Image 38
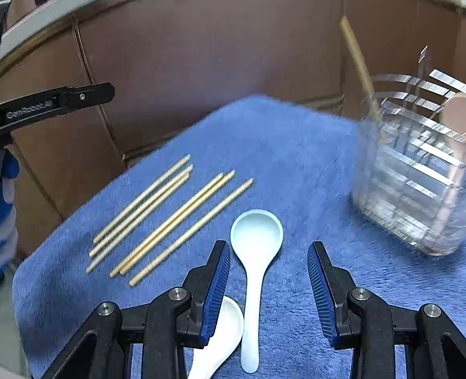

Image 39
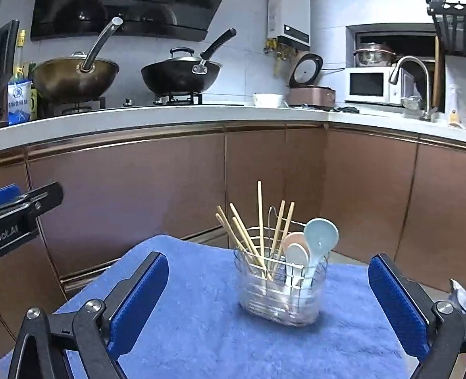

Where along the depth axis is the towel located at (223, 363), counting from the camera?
281 millimetres
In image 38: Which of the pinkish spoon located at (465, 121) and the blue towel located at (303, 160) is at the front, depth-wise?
the pinkish spoon
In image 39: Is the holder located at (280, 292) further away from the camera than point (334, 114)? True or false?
false
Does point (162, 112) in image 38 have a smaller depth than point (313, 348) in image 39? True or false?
false
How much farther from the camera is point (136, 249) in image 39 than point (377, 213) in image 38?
369 millimetres
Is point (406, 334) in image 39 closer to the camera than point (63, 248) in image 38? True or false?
true
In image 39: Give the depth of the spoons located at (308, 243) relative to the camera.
326 millimetres
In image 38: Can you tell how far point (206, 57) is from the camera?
421 millimetres
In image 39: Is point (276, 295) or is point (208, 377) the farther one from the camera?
point (276, 295)
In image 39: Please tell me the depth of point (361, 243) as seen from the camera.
1041 millimetres
